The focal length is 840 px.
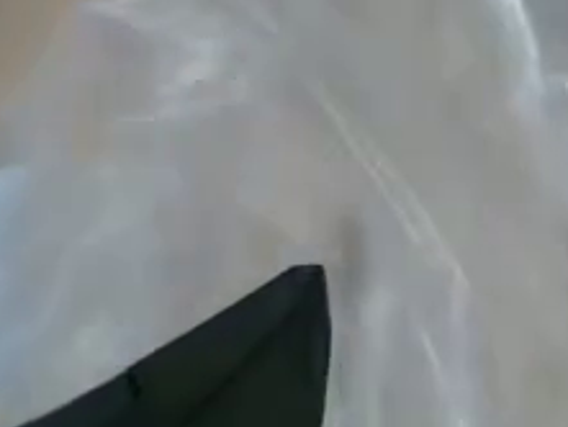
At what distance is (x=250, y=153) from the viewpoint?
0.650ft

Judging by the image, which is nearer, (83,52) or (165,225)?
(165,225)

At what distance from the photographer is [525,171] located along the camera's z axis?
0.180 metres

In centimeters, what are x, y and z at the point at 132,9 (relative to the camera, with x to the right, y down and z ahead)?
(-3.8, -5.4, 23.0)

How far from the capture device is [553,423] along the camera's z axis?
6.12 inches

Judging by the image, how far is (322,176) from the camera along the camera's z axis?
0.191 m

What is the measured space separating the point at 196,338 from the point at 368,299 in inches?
3.74

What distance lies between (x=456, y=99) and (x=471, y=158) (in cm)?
1.7

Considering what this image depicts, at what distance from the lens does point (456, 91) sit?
0.635 feet

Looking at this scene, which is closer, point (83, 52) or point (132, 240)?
point (132, 240)

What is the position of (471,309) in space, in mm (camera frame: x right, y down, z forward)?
(39, 20, 170)

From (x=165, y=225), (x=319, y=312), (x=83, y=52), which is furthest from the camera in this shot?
(x=83, y=52)

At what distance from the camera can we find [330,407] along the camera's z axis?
16.9cm

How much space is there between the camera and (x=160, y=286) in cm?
18.8

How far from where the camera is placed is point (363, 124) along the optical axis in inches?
7.71

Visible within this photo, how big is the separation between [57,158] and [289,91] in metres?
0.056

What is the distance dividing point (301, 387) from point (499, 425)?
80mm

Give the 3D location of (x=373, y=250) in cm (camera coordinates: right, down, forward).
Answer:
(2.0, 0.8, 18.1)

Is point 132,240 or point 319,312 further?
point 132,240

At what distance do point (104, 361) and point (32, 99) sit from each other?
0.246 feet

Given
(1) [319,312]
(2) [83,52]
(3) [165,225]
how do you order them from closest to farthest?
(1) [319,312] → (3) [165,225] → (2) [83,52]

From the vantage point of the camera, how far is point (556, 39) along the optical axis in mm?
193
